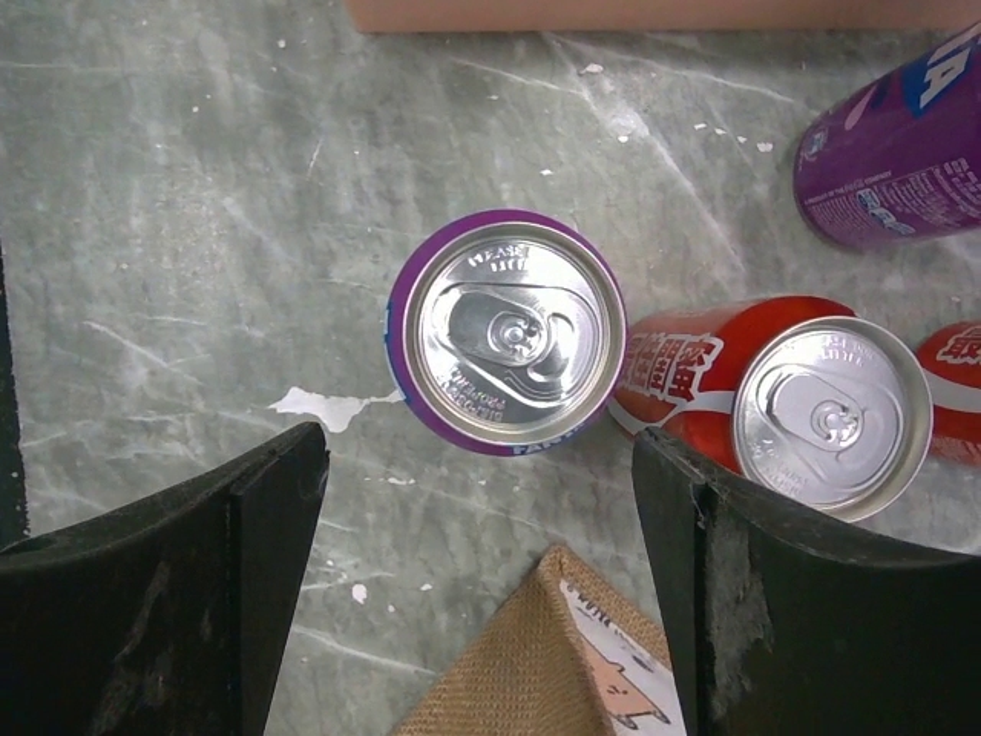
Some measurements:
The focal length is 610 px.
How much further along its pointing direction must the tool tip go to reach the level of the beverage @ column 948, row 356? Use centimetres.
7.8
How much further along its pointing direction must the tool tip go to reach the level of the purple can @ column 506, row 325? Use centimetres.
1.8
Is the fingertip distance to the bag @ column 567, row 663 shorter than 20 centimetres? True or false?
True.
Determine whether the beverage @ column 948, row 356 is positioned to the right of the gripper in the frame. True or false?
True.
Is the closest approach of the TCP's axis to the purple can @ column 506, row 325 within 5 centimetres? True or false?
True.
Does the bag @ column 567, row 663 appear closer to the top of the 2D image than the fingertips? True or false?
False.
